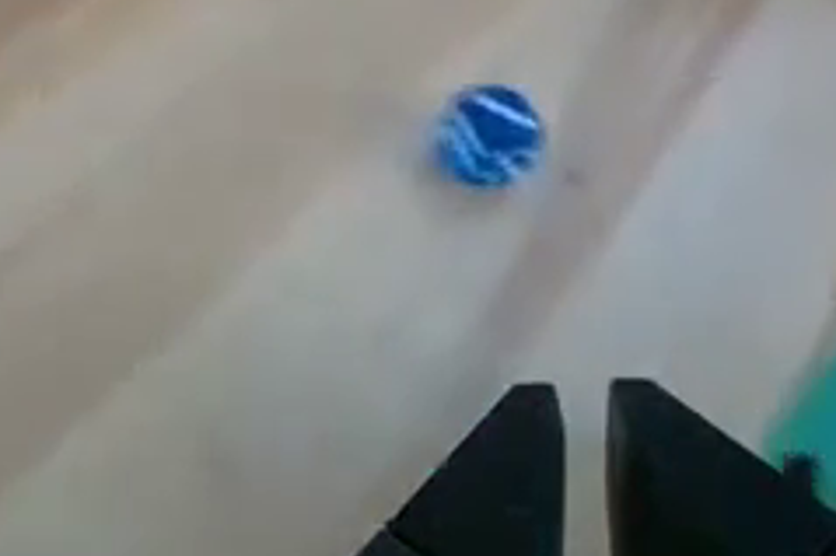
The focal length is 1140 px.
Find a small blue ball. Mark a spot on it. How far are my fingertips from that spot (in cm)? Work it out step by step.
Where the fingertips would meet: pixel (610, 445), depth ≈ 10.9 cm
Small blue ball: pixel (487, 138), depth ≈ 21.1 cm
Ahead = object depth - fingertip depth = 21.1 - 10.9 = 10.2 cm
Right of the fingertips ≈ -1.3 cm
Down from the fingertips ≈ -3.9 cm
Straight-line distance = √(ahead² + right² + down²) = √(10.2² + (-1.3)² + (-3.9)²) = 11.0 cm
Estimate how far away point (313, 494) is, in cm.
16.4
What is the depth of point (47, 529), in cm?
14.7
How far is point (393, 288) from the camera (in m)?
0.192
